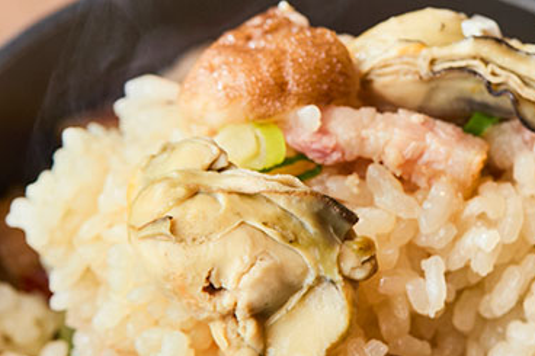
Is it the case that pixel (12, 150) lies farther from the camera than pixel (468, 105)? Yes
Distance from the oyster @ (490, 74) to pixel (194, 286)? About 5.9 centimeters
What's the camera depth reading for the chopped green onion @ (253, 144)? About 34.1 centimeters
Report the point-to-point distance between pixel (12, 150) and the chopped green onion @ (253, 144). About 8.3 centimeters
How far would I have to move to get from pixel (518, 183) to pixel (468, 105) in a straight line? About 1.5 centimeters
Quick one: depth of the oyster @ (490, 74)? About 34.3 centimeters
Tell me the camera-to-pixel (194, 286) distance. About 32.3 centimeters
